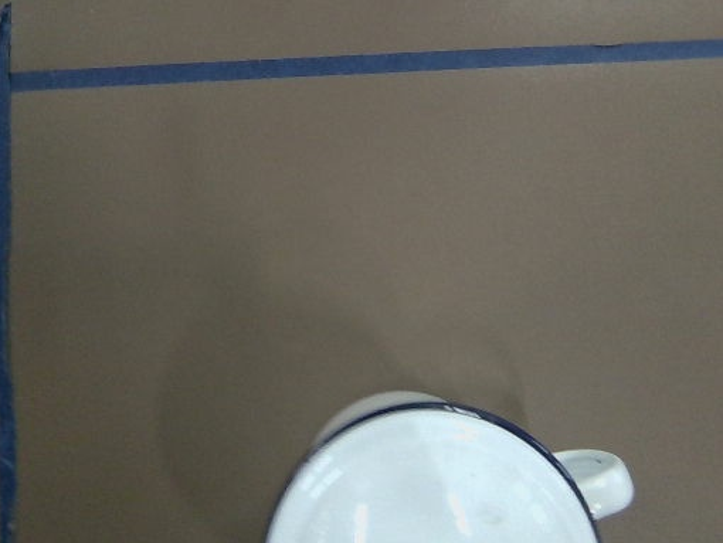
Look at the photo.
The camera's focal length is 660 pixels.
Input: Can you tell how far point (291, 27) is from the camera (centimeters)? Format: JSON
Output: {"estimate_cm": 32.6}
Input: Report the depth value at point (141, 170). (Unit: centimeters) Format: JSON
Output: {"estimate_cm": 31.9}
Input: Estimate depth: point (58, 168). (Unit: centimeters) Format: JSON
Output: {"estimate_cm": 31.8}
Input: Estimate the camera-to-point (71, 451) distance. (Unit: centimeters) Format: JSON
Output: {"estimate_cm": 31.0}
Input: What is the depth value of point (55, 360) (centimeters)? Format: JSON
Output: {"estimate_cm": 31.2}
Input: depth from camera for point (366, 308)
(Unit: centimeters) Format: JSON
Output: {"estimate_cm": 31.9}
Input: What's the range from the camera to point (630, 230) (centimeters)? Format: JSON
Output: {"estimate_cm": 32.5}
